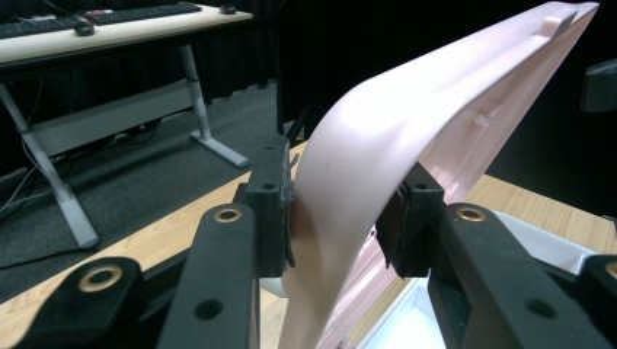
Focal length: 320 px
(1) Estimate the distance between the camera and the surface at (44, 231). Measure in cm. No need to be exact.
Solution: 132 centimeters.
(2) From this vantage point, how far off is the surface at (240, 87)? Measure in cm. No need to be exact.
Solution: 250 centimeters.
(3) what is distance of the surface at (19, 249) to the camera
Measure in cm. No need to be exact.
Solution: 125 centimeters.
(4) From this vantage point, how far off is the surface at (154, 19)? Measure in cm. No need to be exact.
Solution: 105 centimeters.
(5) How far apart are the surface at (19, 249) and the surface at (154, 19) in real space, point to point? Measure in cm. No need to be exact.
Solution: 106 centimeters.
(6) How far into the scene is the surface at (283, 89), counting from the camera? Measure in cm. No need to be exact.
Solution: 143 centimeters.
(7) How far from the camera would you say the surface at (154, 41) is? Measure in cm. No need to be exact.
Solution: 92 centimeters.
